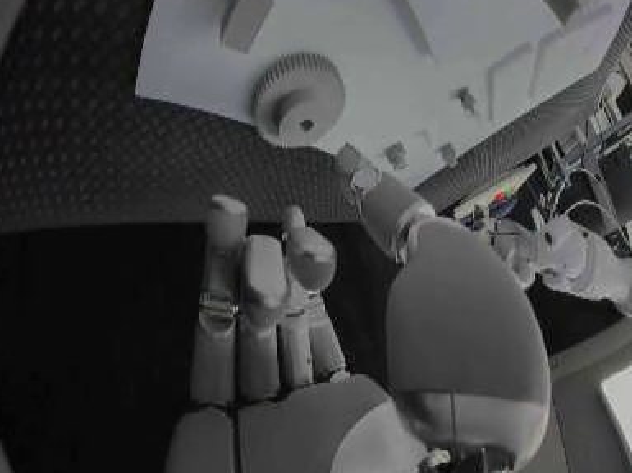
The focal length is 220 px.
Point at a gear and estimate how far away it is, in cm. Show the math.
Location: (297, 99)
Edge pixels: (298, 55), (298, 146)
Apparent size = 146 − 55 = 91 px
True size ≈ 4.8 cm
Depth = focal length × true size ÷ apparent size = 220 × 4.8 ÷ 91 = 11.6 cm
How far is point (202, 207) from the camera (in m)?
0.19
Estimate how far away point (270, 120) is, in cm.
12.1
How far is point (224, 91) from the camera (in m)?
0.10
